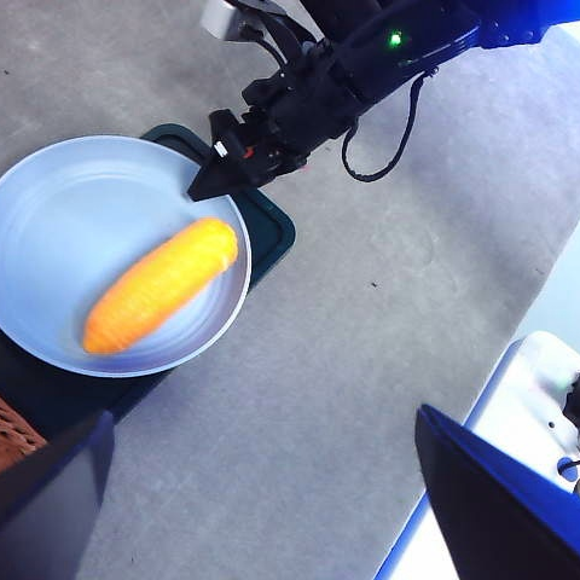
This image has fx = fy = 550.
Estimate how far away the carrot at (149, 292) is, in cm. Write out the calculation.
Actual size ≈ 14.5 cm
Opposite edges: (83, 348), (228, 226)
Apparent size = sqrt((228 - 83)^2 + (348 - 226)^2) = 189 px
Depth = focal length * actual size / apparent size = 550 * 14.5 / 189 = 42.2 cm
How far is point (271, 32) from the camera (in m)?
0.393
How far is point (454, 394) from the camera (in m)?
0.472
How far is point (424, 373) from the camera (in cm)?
47.3
